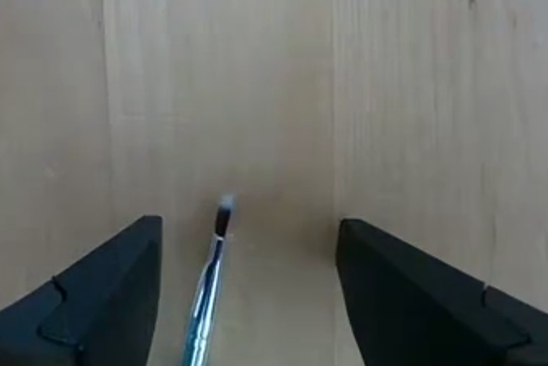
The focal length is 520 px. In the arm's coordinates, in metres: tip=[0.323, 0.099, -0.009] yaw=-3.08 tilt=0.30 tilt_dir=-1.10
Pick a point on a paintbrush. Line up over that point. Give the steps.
Paintbrush: at (205, 305)
Going straight down, the gripper lands at: (250, 237)
Error right in the picture ≈ -0.010 m
Error up in the picture ≈ -0.015 m
Picture right, in the arm's axes = (cos(yaw), sin(yaw)) = (cos(-3.08), sin(-3.08)) = (-0.998, -0.062)
Picture up, in the arm's axes = (-sin(yaw), cos(yaw)) = (0.062, -0.998)
Move = error right · picture right + error up · picture up = -0.010 · (-0.998, -0.062) + (-0.015) · (0.062, -0.998) = (0.009, 0.016) m
Goal = tip + move = (0.323, 0.099) + (0.009, 0.016) = (0.332, 0.115) m
Length of the move = √(0.009² + 0.016²) = 0.018 m
Lined up before moving (within 0.02 m)? 0.018 < 0.02, so yes
